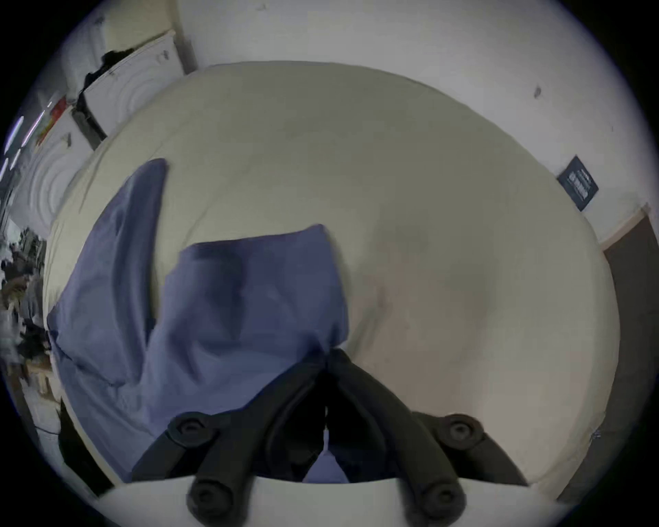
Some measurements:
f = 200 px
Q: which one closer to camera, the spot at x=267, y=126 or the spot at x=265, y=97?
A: The spot at x=267, y=126.
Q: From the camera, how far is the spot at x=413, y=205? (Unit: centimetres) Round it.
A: 16 centimetres.
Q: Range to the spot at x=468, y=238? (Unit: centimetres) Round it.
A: 15 centimetres.
